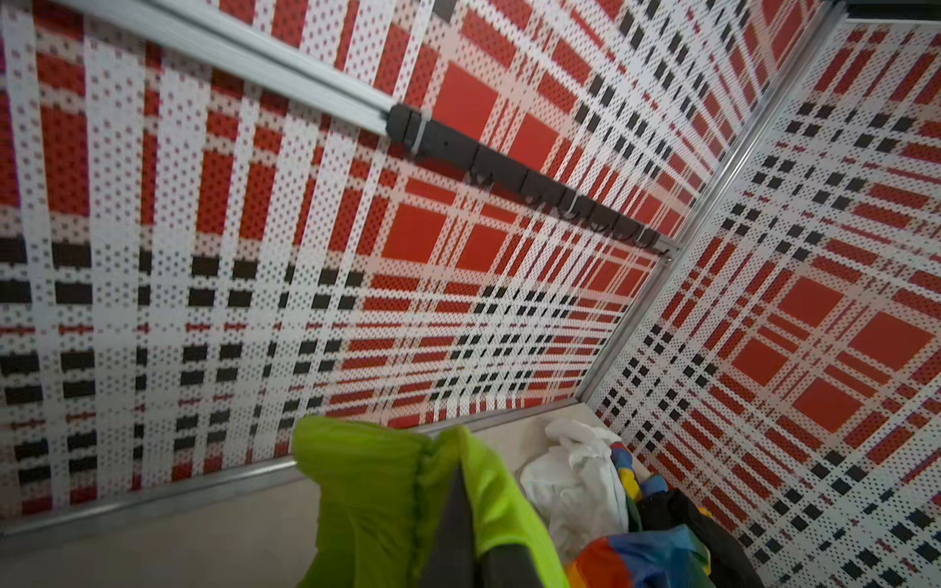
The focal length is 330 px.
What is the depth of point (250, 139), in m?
0.273
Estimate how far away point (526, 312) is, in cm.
65.3
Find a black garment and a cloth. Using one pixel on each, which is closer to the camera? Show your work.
Black garment: pixel (664, 509), depth ~ 53.1 cm
Cloth: pixel (652, 558), depth ~ 42.0 cm
Compare the depths: 42.0 < 53.1
Answer: cloth
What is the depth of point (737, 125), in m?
0.690
